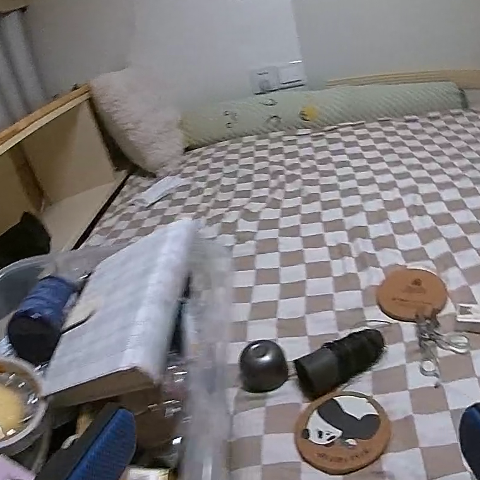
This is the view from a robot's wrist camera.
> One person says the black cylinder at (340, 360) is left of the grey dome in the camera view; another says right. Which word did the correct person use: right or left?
right
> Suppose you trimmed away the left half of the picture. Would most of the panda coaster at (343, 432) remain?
yes
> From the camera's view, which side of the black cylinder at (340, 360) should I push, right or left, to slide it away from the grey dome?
left
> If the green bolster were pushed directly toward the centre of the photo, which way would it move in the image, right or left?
left
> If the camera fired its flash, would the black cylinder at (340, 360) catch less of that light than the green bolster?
no
